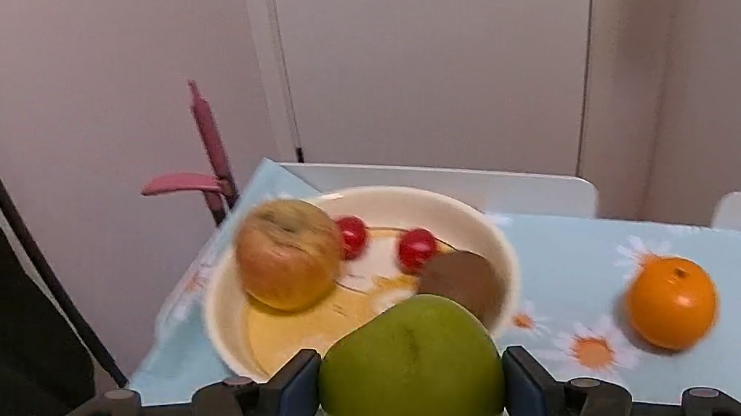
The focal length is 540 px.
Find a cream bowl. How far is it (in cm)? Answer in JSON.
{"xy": [493, 236], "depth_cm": 36.7}
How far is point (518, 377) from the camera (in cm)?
12.5
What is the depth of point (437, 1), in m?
1.17
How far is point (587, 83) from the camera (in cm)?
122.6
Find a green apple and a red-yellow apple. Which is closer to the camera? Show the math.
Green apple: pixel (411, 388), depth ≈ 12.2 cm
Red-yellow apple: pixel (288, 265), depth ≈ 32.1 cm
Depths: 12.2 < 32.1
Closer to the camera: green apple
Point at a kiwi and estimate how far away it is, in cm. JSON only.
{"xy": [466, 278], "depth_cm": 32.7}
